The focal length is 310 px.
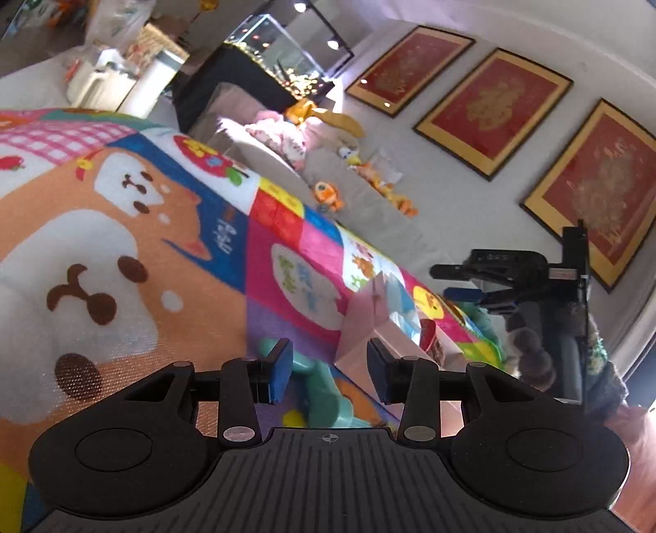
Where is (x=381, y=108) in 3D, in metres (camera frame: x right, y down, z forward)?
(0.404, -1.260, 2.123)

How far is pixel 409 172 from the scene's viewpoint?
1847mm

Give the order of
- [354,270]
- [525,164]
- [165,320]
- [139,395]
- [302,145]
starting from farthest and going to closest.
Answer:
[302,145] → [525,164] → [354,270] → [165,320] → [139,395]

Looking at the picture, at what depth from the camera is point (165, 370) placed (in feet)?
0.272

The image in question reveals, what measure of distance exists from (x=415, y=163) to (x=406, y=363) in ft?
6.406

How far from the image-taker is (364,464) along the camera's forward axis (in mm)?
52

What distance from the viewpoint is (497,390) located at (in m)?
0.077

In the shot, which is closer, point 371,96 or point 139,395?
point 139,395

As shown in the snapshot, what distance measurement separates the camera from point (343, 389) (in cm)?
25.5

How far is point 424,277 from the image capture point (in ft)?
4.446

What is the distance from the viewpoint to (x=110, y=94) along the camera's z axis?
427 millimetres

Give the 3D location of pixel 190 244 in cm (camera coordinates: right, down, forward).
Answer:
(-11.8, -2.2, 24.1)

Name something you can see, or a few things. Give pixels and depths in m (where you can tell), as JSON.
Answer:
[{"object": "pink cardboard box", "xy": [365, 332]}, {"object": "colourful play mat", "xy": [123, 254], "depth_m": 0.164}, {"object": "teal plastic toy", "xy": [324, 390], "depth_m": 0.192}]

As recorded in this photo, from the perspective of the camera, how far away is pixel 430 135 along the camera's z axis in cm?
181.0

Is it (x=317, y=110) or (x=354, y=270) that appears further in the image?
(x=317, y=110)

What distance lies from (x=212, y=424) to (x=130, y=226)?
0.492 ft

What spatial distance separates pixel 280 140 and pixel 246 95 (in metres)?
0.478

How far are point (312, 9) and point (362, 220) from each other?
2.033 metres
